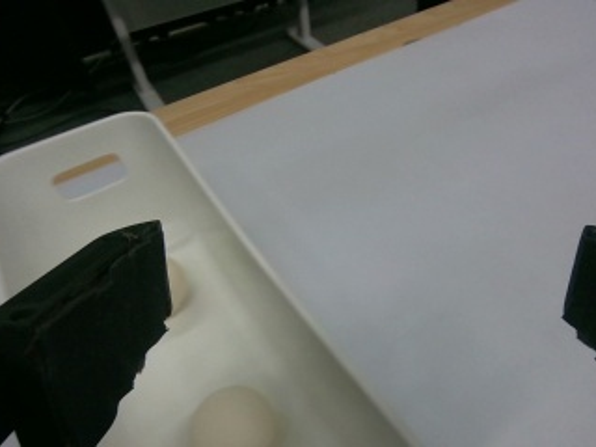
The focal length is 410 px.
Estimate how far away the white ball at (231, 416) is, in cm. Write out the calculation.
True size ≈ 4.1 cm
Edge pixels: (194, 416), (274, 416)
Size in the image = 274 - 194 = 80 px
Depth = focal length · true size / size in the image = 410 · 4.1 / 80 = 21.0 cm
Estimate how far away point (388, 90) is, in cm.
42.6
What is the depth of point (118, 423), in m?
0.213
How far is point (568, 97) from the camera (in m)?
0.402
